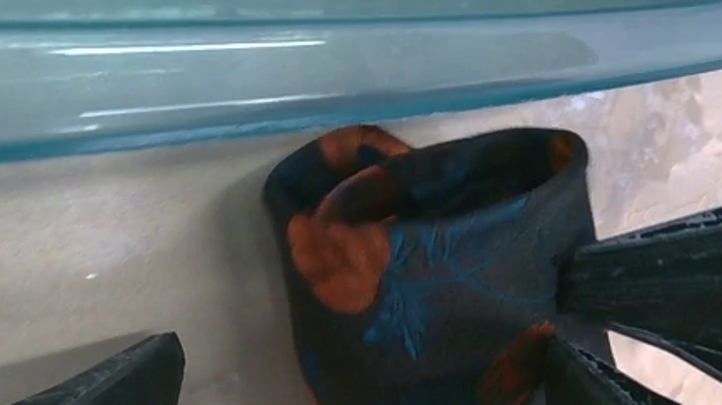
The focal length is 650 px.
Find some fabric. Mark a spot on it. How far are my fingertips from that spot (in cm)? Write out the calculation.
Where the fingertips would meet: at (359, 351), depth ≈ 14.8 cm
Fabric: at (424, 255), depth ≈ 12.4 cm
Ahead = object depth - fingertip depth = 12.4 - 14.8 = -2.4 cm
Right of the fingertips ≈ 1.4 cm
Down from the fingertips ≈ -2.2 cm
Straight-line distance = √(ahead² + right² + down²) = √((-2.4)² + 1.4² + (-2.2)²) = 3.5 cm
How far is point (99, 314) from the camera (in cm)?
14.4
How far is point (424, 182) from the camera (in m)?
0.146
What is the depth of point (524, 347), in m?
0.139
